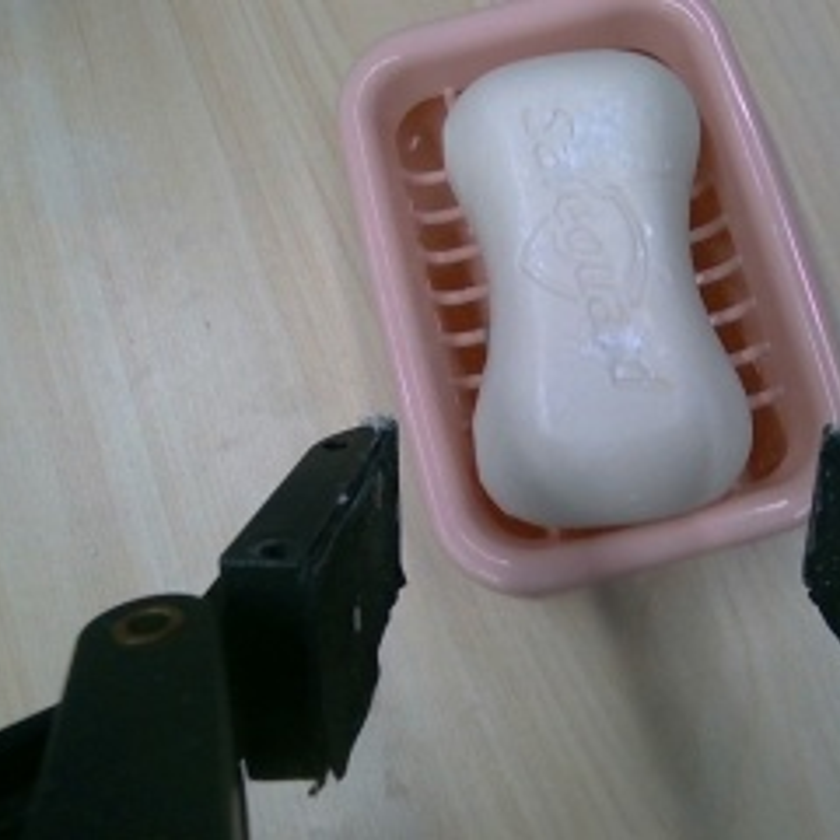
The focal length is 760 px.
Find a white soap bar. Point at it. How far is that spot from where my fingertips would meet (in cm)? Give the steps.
Where the fingertips would meet: at (591, 463), depth ≈ 11.2 cm
White soap bar: at (610, 411), depth ≈ 13.1 cm
Forward = object depth - fingertip depth = 13.1 - 11.2 = 1.9 cm
Right of the fingertips ≈ 0.5 cm
Down from the fingertips ≈ -0.8 cm
Straight-line distance = √(forward² + right² + down²) = √(1.9² + 0.5² + (-0.8)²) = 2.1 cm
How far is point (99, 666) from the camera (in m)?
0.06
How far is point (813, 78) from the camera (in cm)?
19.0
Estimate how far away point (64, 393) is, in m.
0.18
